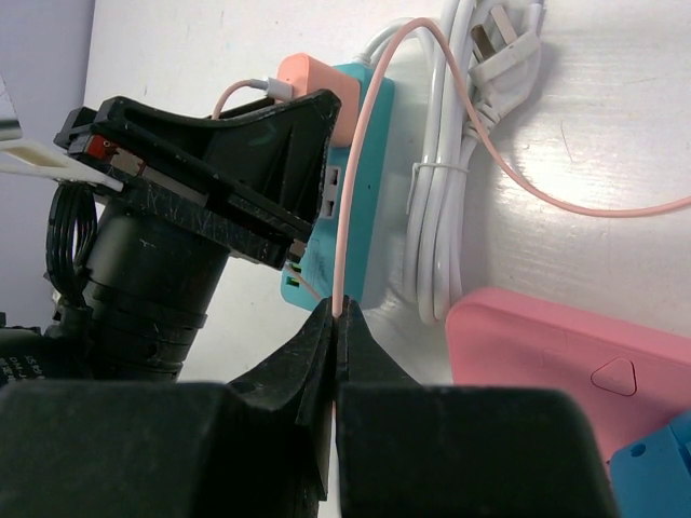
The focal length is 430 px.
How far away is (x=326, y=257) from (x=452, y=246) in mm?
95

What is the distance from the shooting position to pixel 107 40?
23.66 inches

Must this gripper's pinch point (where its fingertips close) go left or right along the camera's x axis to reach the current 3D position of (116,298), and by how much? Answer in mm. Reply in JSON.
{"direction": "left", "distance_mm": 87}

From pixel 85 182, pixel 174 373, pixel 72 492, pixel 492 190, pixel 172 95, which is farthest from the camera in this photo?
pixel 172 95

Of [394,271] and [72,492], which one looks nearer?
[72,492]

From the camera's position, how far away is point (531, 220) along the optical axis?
218 mm

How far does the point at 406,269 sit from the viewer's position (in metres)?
0.22

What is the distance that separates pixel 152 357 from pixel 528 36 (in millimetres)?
221

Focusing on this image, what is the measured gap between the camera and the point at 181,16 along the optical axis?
462 mm

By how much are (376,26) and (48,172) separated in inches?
8.96

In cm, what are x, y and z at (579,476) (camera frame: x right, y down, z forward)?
(1.6, 1.5, 2.9)

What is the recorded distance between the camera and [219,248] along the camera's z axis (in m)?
0.18

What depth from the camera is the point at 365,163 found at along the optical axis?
0.874 feet

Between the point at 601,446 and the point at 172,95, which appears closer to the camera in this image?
the point at 601,446

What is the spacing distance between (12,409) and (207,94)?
0.44m

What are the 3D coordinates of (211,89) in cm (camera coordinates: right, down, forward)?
(-14.2, -16.7, 41.9)

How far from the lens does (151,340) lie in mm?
170

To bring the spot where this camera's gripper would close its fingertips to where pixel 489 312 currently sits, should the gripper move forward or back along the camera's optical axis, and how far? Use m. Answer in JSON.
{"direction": "forward", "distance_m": 0.032}

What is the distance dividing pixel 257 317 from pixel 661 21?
1.054 feet

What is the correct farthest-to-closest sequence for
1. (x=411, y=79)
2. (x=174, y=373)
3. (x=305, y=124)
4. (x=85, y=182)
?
(x=411, y=79) → (x=305, y=124) → (x=174, y=373) → (x=85, y=182)

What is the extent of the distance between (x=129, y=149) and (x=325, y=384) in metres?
0.13

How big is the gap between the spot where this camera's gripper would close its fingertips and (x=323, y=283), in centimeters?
13.4

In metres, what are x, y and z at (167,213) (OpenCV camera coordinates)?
(-0.070, -0.017, 0.159)

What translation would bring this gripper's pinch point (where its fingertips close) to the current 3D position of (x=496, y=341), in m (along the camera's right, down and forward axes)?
(0.066, 0.018, 0.032)

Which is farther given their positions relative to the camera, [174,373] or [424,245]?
[424,245]

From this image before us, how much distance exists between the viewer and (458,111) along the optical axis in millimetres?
208

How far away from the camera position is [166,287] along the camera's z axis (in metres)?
0.17
